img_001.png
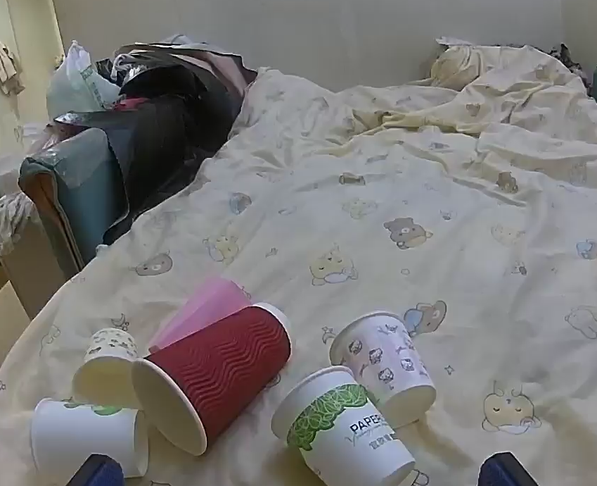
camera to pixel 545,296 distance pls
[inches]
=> 15.4 in
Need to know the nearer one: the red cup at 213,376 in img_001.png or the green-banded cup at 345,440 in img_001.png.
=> The green-banded cup
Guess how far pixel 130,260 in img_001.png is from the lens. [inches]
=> 20.8 in
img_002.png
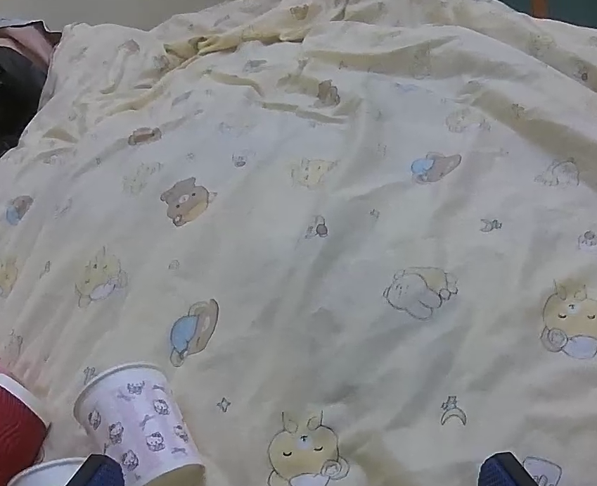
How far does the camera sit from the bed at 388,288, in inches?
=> 11.9 in
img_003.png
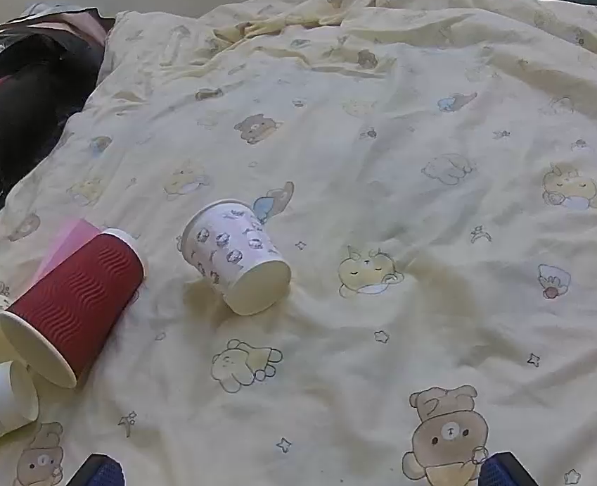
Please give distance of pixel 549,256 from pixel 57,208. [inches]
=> 21.2 in
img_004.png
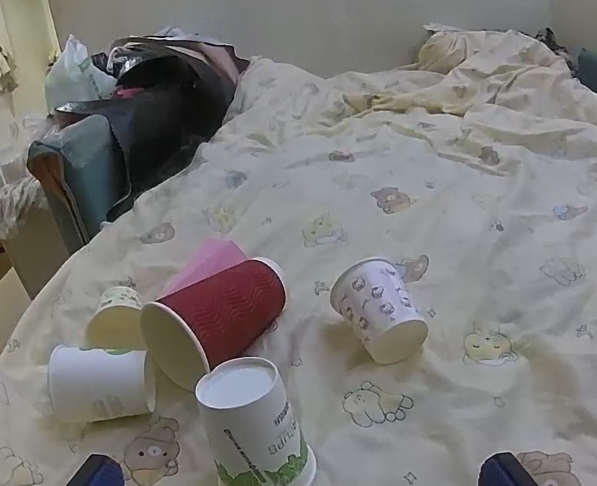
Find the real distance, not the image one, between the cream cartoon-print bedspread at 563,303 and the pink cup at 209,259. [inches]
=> 13.9 in
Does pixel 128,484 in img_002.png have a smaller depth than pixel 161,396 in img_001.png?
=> Yes
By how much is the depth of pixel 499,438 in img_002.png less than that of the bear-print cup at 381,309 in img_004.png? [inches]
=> 5.0 in
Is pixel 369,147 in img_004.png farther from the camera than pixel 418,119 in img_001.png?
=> No
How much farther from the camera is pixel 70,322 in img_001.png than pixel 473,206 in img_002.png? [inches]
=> 2.2 in
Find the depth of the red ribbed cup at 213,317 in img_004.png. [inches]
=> 13.2 in
